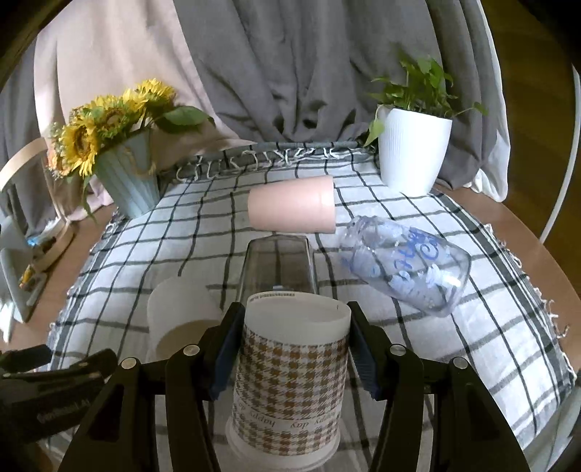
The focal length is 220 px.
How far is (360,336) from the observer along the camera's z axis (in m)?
0.086

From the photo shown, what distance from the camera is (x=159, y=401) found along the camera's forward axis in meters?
0.138

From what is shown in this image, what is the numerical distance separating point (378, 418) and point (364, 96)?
0.588 m

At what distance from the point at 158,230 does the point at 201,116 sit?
0.240m

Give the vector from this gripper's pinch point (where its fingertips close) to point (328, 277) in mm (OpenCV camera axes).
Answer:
(36, -6, 108)

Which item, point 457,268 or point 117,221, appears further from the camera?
point 117,221

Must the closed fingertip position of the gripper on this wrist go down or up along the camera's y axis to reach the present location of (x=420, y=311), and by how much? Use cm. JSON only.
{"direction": "down", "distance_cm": 2.5}

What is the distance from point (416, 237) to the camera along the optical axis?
0.568 feet

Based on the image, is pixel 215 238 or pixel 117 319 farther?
pixel 215 238

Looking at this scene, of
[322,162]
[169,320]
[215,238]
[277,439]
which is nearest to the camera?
[277,439]

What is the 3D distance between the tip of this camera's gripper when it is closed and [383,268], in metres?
0.095

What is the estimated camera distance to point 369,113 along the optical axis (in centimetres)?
46.4

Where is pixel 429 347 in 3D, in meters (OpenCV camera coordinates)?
(0.123, 0.089, 0.163)

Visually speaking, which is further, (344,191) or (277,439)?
(344,191)

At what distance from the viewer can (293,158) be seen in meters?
0.471

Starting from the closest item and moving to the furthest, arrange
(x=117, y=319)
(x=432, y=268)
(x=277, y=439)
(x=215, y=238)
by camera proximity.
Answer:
(x=277, y=439) → (x=432, y=268) → (x=117, y=319) → (x=215, y=238)

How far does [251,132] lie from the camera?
511 mm

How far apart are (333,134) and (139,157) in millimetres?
410

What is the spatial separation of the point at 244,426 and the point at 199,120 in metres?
0.469

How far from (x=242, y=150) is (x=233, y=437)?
1.693ft

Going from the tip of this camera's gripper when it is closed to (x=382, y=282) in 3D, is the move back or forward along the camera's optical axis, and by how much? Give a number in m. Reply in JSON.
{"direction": "forward", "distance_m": 0.063}

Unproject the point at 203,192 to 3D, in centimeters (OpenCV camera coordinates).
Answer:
(-18.4, -11.6, 42.0)

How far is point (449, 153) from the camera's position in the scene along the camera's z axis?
37.5 cm

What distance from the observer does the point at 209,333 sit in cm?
8.8

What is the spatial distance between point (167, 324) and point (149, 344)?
96 millimetres

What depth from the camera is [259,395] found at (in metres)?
0.082

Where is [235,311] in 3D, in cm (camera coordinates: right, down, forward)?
(-2.8, 3.0, 10.3)
